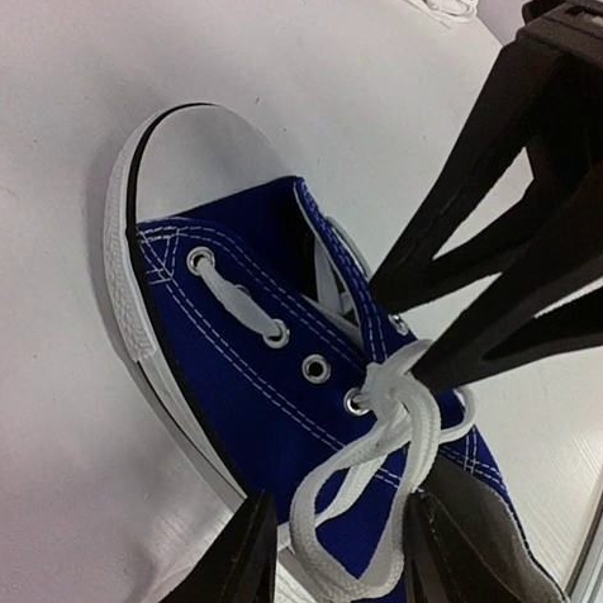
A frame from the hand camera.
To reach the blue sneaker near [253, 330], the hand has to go left.
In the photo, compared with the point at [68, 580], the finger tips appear higher.
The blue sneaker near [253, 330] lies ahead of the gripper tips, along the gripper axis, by 5 cm.
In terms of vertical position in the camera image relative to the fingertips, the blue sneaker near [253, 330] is further up.
